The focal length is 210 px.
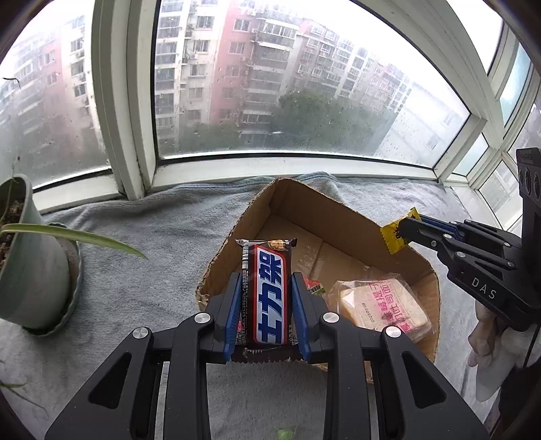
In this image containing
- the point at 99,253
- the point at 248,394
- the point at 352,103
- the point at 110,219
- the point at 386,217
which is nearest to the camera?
the point at 248,394

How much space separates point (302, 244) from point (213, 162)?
0.173m

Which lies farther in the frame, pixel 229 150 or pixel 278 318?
pixel 229 150

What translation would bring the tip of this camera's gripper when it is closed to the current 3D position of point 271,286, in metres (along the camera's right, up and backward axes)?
(0.003, 0.002, 0.023)

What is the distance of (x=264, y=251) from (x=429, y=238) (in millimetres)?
128

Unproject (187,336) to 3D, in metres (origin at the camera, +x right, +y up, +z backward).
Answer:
(-0.030, -0.042, -0.067)

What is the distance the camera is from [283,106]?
0.867 ft

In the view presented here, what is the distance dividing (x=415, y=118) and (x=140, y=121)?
53.3 centimetres

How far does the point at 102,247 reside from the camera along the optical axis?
194mm

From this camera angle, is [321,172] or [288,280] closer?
[288,280]

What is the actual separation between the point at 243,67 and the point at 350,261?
28.6 centimetres

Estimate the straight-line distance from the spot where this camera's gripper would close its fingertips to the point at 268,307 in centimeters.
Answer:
2.8

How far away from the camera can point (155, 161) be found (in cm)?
25.4

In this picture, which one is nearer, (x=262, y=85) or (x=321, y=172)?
(x=262, y=85)

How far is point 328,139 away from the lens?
0.341m

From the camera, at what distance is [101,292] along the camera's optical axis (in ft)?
0.542

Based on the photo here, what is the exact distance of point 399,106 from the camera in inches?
12.19

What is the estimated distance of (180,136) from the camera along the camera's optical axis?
249mm

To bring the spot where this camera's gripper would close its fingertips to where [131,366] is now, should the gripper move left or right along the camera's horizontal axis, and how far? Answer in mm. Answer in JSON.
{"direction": "left", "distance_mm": 45}

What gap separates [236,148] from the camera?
0.302 m

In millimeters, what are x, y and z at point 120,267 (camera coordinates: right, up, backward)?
(-164, -48, -189)

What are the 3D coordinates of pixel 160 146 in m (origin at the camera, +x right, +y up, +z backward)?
(-0.146, 0.108, -0.247)

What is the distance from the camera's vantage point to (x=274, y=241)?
0.121m

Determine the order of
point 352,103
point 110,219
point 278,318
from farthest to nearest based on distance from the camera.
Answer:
1. point 352,103
2. point 110,219
3. point 278,318

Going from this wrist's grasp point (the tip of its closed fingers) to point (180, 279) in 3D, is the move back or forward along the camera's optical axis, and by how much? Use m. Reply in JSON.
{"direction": "forward", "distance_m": 0.071}

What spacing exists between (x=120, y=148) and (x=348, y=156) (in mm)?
400

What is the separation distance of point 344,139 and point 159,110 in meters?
0.317
